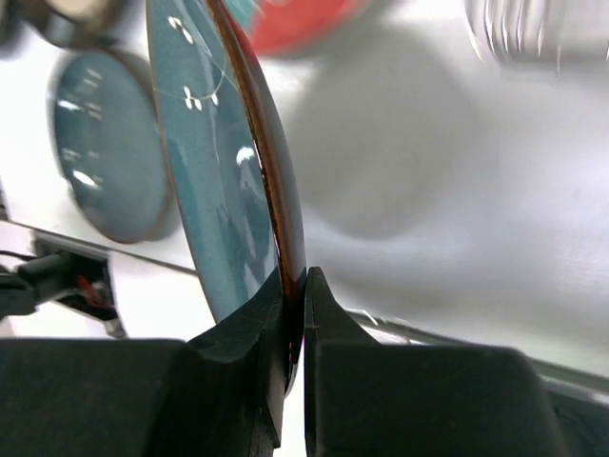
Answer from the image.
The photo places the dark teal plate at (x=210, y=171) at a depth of 0.16 m.
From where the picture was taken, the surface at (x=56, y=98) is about 0.43 m away.
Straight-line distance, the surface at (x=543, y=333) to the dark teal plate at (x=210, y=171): 0.24 m.
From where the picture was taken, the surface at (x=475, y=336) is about 0.28 m away.
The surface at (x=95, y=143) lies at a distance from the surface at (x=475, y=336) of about 0.45 m.
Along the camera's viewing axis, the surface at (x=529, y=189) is 0.23 m out.
